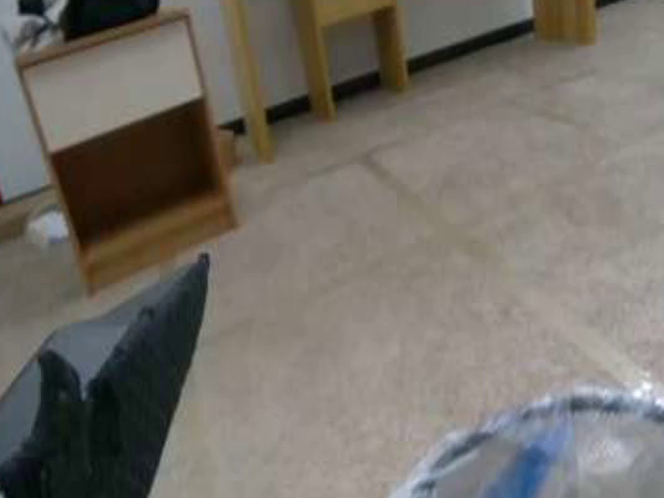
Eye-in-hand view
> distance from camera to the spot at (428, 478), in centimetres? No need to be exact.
35cm
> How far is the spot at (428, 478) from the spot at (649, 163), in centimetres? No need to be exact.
122cm
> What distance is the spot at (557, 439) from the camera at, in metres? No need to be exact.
0.38m
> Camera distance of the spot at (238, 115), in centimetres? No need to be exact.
247cm
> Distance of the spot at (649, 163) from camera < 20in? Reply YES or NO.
NO
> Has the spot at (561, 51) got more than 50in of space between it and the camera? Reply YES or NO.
YES
